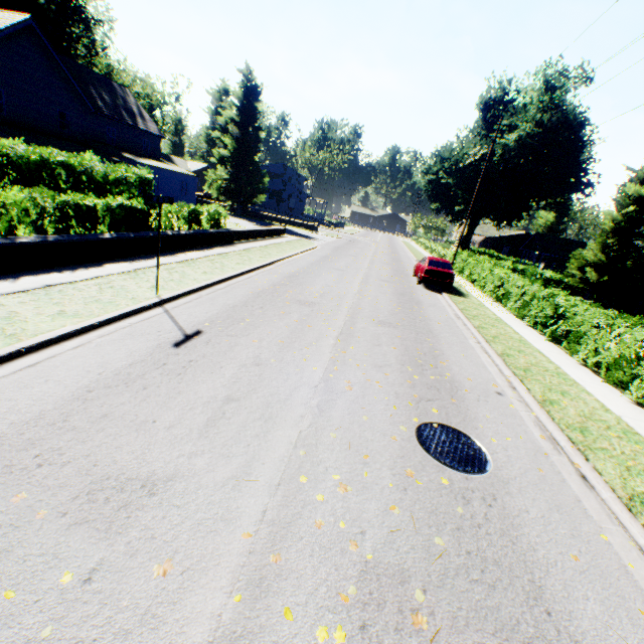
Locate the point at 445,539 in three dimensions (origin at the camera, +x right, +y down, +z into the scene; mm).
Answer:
(1317, 2327, 3439)

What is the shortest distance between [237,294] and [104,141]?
3291 centimetres

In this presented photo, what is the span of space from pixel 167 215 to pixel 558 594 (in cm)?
1550

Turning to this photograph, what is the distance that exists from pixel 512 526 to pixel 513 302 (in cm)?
1480

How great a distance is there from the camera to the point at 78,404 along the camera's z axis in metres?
4.19

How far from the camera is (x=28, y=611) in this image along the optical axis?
2.23 metres

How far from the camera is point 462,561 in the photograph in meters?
3.24

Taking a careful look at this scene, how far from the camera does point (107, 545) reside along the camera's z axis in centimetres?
271

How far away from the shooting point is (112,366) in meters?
5.11

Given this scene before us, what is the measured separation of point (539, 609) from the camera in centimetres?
297

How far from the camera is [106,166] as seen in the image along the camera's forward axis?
13039 millimetres

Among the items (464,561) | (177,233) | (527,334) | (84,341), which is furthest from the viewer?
(177,233)

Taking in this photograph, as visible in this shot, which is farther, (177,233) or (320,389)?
(177,233)

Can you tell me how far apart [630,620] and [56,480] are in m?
5.68

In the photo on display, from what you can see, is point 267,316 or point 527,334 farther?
point 527,334

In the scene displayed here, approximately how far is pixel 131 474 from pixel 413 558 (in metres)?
3.00

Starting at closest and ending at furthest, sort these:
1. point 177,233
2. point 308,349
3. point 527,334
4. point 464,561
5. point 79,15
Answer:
1. point 464,561
2. point 308,349
3. point 527,334
4. point 177,233
5. point 79,15

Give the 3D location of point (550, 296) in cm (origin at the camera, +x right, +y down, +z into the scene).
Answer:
(965, -108, 1358)

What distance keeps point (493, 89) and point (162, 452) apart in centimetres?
5632

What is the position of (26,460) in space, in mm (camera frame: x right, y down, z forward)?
(-3018, 1414, 3291)

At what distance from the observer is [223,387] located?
5.18 m

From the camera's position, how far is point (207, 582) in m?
2.62

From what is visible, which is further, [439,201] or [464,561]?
[439,201]
